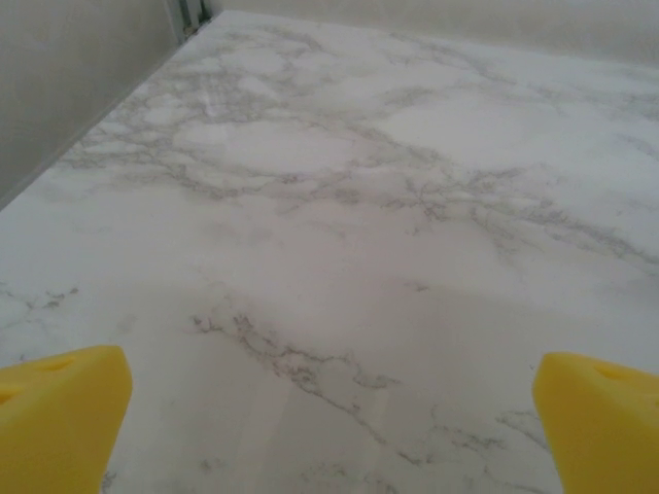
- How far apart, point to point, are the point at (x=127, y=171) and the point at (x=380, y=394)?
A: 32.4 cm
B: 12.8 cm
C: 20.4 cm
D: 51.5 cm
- C: 20.4 cm
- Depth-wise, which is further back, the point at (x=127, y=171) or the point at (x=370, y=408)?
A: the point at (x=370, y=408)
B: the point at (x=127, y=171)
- B: the point at (x=127, y=171)
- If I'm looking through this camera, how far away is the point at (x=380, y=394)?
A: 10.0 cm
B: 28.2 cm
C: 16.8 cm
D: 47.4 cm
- C: 16.8 cm
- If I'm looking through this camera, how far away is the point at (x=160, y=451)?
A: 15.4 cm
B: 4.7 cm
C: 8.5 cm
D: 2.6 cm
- A: 15.4 cm
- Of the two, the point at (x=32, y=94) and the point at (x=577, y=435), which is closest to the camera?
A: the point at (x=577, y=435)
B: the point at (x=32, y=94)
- A: the point at (x=577, y=435)
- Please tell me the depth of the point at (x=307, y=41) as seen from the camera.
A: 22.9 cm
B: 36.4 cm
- B: 36.4 cm
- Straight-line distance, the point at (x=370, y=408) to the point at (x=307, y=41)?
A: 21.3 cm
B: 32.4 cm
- B: 32.4 cm
